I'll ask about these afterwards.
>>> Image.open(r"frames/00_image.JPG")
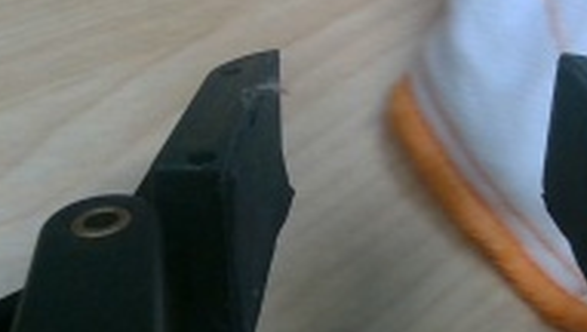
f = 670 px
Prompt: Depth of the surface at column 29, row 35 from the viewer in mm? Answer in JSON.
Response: {"result_mm": 159}

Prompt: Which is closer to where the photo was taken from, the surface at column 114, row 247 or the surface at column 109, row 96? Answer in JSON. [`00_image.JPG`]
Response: {"result": "surface at column 114, row 247"}

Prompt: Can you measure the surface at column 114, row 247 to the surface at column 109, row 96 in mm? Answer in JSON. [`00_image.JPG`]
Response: {"result_mm": 89}

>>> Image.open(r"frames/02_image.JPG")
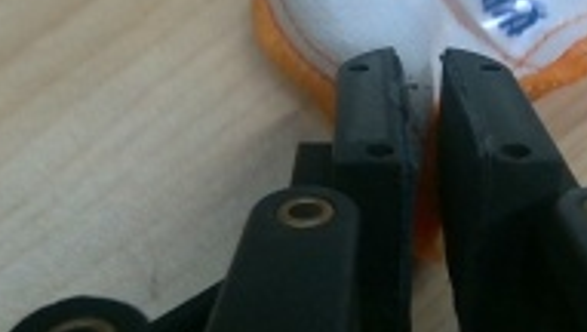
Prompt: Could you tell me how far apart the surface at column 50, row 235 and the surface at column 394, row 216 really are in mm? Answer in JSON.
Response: {"result_mm": 65}

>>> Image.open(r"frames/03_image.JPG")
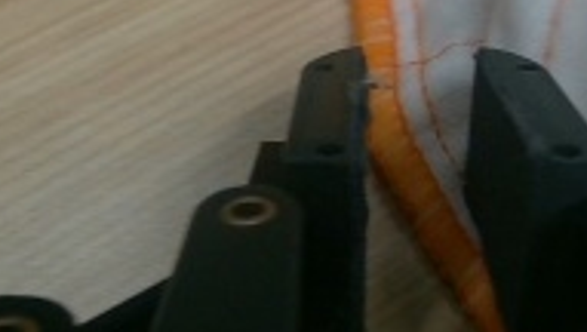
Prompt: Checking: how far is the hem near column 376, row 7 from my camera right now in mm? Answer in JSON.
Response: {"result_mm": 122}

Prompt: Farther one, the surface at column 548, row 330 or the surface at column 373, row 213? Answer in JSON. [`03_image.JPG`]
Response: {"result": "surface at column 373, row 213"}

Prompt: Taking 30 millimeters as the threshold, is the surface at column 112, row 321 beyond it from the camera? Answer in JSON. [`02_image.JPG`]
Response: {"result": true}

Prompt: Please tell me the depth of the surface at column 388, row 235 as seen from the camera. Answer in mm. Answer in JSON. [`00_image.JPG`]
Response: {"result_mm": 139}

